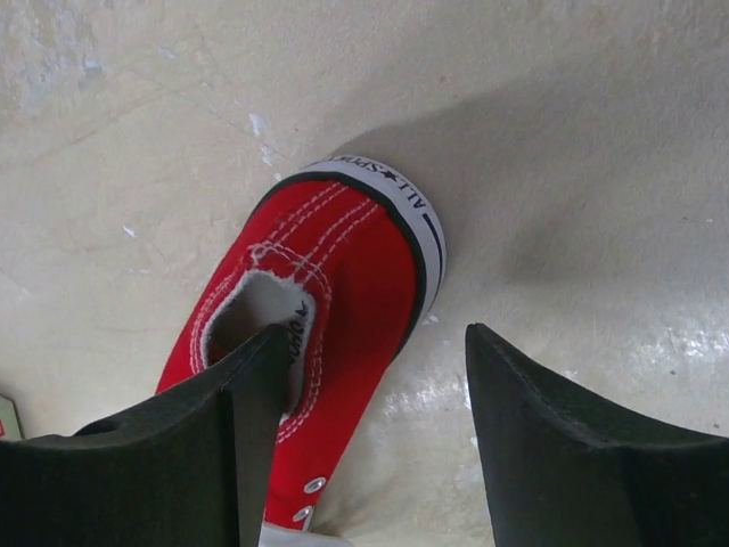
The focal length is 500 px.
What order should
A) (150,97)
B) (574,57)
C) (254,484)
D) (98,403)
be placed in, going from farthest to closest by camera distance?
(98,403) > (150,97) > (574,57) > (254,484)

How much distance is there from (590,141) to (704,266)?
1.88 inches

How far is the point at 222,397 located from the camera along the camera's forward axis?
91mm

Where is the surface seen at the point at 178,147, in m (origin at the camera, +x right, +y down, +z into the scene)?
(-0.073, -0.050, 0.197)

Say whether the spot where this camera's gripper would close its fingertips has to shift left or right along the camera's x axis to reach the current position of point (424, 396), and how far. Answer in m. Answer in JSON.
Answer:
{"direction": "right", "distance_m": 0.020}

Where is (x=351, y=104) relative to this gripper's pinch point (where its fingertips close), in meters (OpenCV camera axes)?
(-0.007, -0.073, 0.013)

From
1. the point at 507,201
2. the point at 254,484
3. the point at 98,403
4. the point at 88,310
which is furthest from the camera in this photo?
the point at 98,403

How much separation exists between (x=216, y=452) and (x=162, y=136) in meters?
0.152

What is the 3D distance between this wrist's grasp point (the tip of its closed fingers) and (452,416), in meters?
0.062

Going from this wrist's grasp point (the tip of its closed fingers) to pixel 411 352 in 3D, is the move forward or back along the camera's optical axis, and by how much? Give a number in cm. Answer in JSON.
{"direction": "forward", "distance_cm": 3.7}

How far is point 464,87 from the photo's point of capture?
0.480 feet

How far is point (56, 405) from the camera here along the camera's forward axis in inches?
11.98

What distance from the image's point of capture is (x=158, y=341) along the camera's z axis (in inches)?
9.58

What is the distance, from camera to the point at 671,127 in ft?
0.421

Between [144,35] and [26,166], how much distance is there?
10.1 centimetres

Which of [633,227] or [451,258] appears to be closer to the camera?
[633,227]

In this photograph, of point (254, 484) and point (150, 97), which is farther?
point (150, 97)

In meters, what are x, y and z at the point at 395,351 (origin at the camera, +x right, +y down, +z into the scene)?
(0.010, 0.024, 0.155)

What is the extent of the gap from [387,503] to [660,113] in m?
0.184

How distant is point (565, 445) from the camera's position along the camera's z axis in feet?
0.221

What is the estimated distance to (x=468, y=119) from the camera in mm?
149

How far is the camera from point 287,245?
0.423 ft

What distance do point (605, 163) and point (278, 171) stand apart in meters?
0.109

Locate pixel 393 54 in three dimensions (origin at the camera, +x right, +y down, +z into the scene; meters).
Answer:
(0.009, -0.067, 0.151)

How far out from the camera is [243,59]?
17.3cm

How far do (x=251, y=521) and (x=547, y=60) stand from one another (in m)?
0.138
